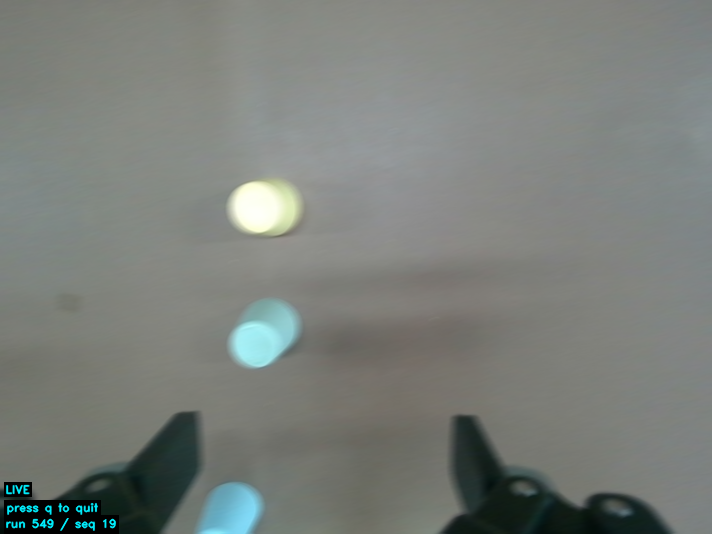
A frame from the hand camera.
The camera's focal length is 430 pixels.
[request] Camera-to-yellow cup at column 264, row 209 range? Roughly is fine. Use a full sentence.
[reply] Measured from the camera, the yellow cup at column 264, row 209 is 0.47 metres away.
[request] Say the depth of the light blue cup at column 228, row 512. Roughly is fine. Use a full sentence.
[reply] The light blue cup at column 228, row 512 lies at roughly 0.55 metres from the camera.
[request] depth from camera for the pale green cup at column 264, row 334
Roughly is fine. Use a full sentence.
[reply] The pale green cup at column 264, row 334 appears at a camera distance of 0.49 metres.
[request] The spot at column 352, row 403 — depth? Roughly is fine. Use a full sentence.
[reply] In camera coordinates, the spot at column 352, row 403 has a depth of 0.59 metres.
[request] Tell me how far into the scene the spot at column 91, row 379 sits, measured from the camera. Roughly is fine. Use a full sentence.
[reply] The z-distance from the camera to the spot at column 91, row 379 is 0.60 metres.
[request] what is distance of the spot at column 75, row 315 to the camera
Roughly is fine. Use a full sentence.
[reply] The spot at column 75, row 315 lies at roughly 0.58 metres from the camera.
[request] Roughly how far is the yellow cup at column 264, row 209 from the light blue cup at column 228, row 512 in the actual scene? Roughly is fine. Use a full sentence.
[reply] As the crow flies, the yellow cup at column 264, row 209 to the light blue cup at column 228, row 512 is 0.39 metres.
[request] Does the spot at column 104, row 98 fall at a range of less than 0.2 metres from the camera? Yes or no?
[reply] no
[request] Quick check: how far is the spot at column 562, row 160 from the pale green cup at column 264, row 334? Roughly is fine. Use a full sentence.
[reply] Taking depth into account, the spot at column 562, row 160 and the pale green cup at column 264, row 334 are 0.42 metres apart.
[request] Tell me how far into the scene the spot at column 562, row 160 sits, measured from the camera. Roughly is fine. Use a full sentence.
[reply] Looking through the camera, the spot at column 562, row 160 is about 0.54 metres away.
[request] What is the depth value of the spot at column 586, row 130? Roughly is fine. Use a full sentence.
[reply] The scene depth at the spot at column 586, row 130 is 0.53 metres.
